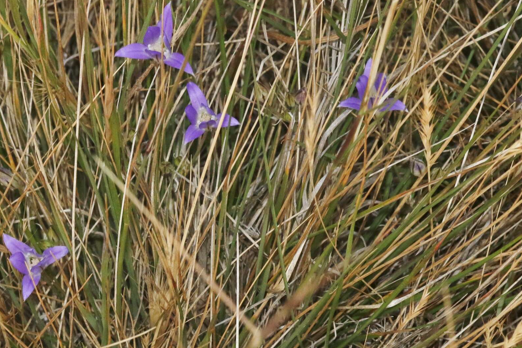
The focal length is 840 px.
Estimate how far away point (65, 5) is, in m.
0.48
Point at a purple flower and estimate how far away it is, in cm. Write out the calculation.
Location: (157, 44)
Edges: (115, 55), (171, 40)
Size in the image = sqrt((171 - 115)**2 + (55 - 40)**2) = 58 px
Actual size ~ 2.4 cm
Depth = focal length * actual size / size in the image = 840 * 2.4 / 58 = 34.8 cm
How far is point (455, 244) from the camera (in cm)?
40.9
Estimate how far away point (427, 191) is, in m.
0.40
